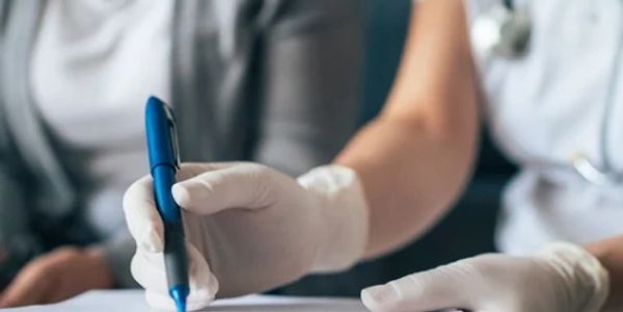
Prompt: Find the distance between the pen clip and the camera. (Unit: feet) Reply in plain English.
Response: The depth of the pen clip is 3.3 ft.

Prompt: Depth-wise, pixel (27,108) or pixel (256,184): which comes first? Reply in plain English.
Response: For pixel (27,108) versus pixel (256,184), closer to the camera is pixel (256,184).

Prompt: Compute the depth of pixel (182,46) in camera coordinates. (Unit: feet) Reply in plain English.
Response: The depth of pixel (182,46) is 4.9 ft.

Prompt: how far away is pixel (541,147) from the camera in this shot
(Unit: feet) Reply in plain English.
Response: The photo places pixel (541,147) at a depth of 4.6 ft.

Prompt: What is the direct line distance between pixel (256,184) and pixel (27,108) in feet? Reply in plain English.
Response: distance from pixel (256,184) to pixel (27,108) is roughly 1.6 ft

